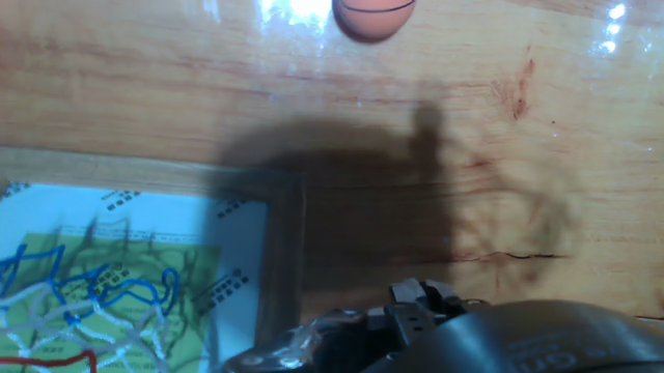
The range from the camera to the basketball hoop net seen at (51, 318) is 30.3 cm.
